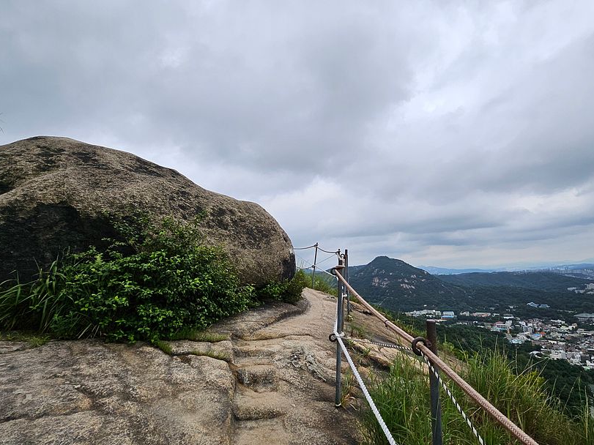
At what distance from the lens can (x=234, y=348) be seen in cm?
464

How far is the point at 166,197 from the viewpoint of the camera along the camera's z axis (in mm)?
6600

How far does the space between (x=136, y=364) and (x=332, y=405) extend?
2.38m

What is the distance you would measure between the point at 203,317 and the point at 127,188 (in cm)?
299

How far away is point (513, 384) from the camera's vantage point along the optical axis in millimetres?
3509

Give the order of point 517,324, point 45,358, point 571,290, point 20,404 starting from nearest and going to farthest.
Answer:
point 20,404, point 45,358, point 517,324, point 571,290

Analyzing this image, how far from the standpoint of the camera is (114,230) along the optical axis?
5.54m

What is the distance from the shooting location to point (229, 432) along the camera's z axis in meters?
2.95

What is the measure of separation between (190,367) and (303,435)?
166 cm

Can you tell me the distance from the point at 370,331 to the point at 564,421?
3.83 metres

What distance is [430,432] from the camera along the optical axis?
2.30m

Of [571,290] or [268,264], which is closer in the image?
[268,264]

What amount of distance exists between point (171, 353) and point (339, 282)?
2.41 metres

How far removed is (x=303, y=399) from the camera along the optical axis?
3625 mm

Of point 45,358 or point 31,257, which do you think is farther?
point 31,257

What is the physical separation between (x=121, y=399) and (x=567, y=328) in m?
13.7

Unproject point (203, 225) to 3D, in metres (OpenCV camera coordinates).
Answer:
(-2.07, 0.06, 6.91)

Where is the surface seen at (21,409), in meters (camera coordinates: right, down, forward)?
(-2.41, 1.64, 2.79)

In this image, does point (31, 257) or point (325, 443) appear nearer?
point (325, 443)

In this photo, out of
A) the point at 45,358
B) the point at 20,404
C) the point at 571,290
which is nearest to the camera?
the point at 20,404

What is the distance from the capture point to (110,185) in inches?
238

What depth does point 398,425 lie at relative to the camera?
2634 mm

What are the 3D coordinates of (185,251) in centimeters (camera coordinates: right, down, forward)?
(-194, 51, 546)
